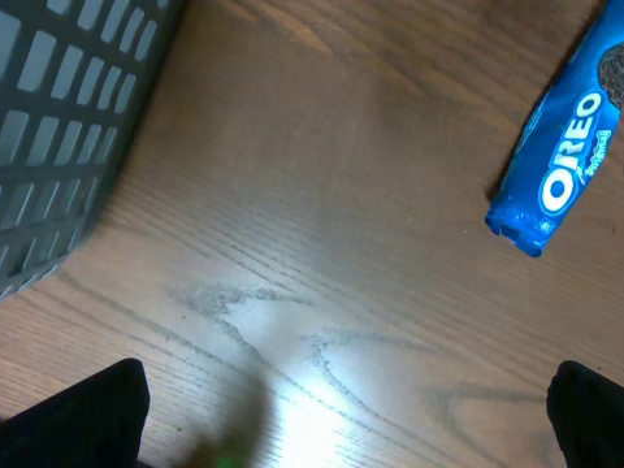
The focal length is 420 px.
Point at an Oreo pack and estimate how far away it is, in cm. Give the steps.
Position in the image: (568, 131)
Edge pixels: (543, 98), (610, 140)
Size in pixels = √((610 − 543)² + (140 − 98)²) = 79 px
Real size ≈ 5.5 cm
Depth = focal length × real size ÷ size in pixels = 420 × 5.5 ÷ 79 = 29.2 cm
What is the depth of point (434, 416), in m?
0.354
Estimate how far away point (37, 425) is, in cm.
6.7
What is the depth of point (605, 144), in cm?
29.1
